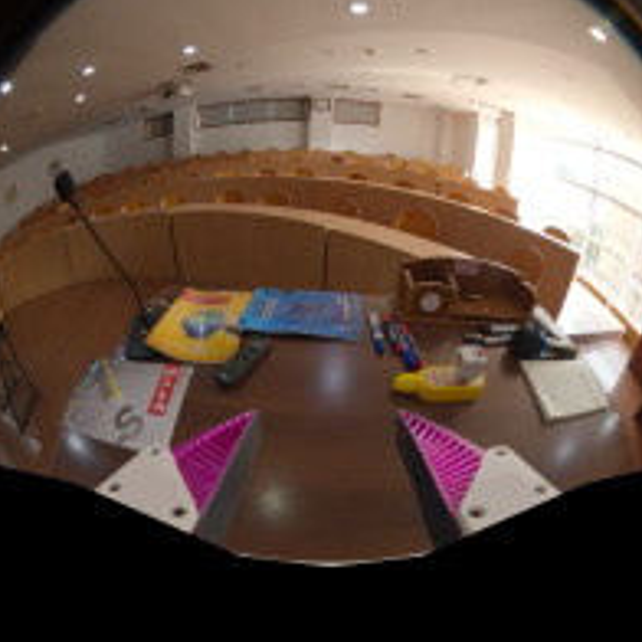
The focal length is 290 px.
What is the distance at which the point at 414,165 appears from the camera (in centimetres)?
435.3

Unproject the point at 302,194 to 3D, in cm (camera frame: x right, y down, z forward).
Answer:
(-22.4, -149.7, 318.4)

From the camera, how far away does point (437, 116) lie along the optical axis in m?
5.275

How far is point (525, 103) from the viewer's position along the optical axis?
7.471ft

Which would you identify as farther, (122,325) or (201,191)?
(201,191)

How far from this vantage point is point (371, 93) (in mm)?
4529

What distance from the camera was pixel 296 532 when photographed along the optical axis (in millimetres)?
286

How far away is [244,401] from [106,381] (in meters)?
0.304

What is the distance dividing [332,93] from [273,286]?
5.280 m

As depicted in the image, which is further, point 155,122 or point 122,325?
point 155,122

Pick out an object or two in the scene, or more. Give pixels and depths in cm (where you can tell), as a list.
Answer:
- gooseneck microphone (67, 188)
- white notebook (571, 388)
- dark wooden desk (325, 483): 35.0 cm
- brown box (466, 286): 72.7 cm
- blue book (299, 312): 69.6 cm

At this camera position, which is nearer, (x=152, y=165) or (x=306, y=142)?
(x=152, y=165)

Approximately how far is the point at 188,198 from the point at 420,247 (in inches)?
132.37

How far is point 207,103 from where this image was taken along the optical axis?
497.2 cm

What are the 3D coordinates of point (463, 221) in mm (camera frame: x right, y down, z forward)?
(1344, -934, 2353)

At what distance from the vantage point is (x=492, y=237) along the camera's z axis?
7.247 feet

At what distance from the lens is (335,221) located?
2.035 meters

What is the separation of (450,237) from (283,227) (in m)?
1.623
